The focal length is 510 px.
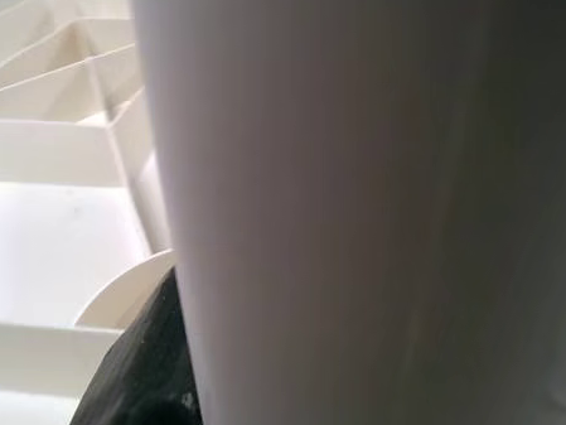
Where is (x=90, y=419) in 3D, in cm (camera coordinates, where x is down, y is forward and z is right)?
(2.4, 6.0, -2.2)

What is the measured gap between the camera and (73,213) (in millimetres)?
223

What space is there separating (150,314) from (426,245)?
37mm

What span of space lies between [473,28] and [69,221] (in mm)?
207

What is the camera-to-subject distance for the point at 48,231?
0.215 m

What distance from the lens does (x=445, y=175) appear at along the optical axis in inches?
1.84

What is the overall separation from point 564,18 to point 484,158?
0.013 metres

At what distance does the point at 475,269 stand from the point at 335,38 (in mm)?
26

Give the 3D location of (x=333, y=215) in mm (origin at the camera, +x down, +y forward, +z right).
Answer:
(0, 51, 5)

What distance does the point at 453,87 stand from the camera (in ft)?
0.142

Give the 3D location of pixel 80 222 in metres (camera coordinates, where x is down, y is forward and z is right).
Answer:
(0.004, 0.217, -0.085)

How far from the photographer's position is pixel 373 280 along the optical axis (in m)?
0.053

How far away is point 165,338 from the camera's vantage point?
0.212 ft

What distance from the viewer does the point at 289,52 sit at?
0.045m

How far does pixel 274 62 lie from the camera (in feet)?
0.152

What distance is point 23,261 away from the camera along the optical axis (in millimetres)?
200

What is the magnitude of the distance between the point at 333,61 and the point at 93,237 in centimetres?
18.4

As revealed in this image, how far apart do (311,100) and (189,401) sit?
3.8 cm
